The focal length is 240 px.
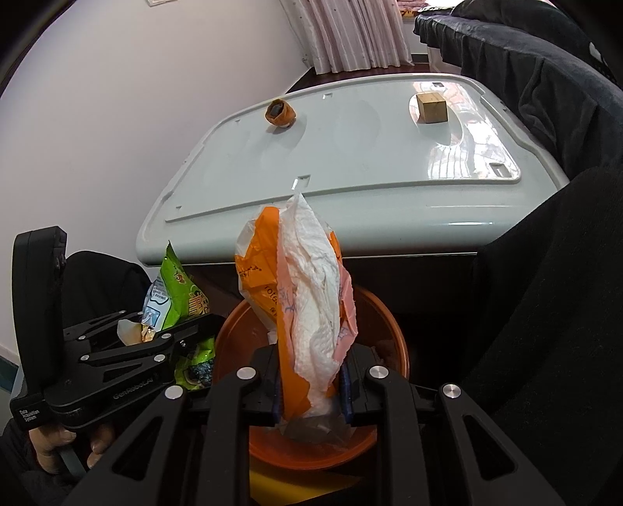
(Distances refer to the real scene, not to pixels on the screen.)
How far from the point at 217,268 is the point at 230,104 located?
100.2 cm

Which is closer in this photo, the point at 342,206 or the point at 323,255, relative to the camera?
the point at 323,255

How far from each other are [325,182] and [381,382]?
0.725 feet

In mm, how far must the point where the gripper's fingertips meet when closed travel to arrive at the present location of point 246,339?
229

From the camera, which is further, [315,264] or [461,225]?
[461,225]

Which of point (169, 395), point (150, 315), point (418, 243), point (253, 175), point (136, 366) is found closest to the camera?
point (169, 395)

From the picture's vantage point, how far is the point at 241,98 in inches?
36.37

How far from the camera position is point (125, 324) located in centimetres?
12.9

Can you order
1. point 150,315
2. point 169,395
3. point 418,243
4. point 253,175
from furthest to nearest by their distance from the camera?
point 253,175 > point 418,243 > point 150,315 > point 169,395

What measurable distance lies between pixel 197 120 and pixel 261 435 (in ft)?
3.323

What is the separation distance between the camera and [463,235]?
0.167m

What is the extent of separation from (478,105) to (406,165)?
23.5cm

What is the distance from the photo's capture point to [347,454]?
0.186 metres

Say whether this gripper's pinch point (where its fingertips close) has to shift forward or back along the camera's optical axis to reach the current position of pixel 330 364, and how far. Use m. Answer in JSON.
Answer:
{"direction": "back", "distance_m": 0.046}

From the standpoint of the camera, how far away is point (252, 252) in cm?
12.2

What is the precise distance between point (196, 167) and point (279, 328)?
459 millimetres

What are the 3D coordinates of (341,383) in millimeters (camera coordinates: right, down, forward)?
(10, 42, 81)

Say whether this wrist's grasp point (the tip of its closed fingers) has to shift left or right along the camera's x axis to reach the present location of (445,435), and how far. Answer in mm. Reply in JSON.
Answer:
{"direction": "right", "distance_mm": 38}

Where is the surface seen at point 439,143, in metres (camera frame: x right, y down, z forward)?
(0.150, -0.151, 0.230)

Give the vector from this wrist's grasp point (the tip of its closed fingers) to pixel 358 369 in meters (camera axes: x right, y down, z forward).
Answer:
(0.015, 0.001, -0.047)

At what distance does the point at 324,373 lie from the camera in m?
0.082

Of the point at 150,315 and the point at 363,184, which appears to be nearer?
the point at 150,315

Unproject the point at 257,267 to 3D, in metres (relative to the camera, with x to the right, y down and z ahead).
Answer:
(-0.030, -0.001, 0.123)

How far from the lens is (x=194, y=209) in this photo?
0.318 m

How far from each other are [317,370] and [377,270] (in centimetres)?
15.7

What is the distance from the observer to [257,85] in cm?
100.6

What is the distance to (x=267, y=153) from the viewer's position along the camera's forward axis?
33.1 centimetres
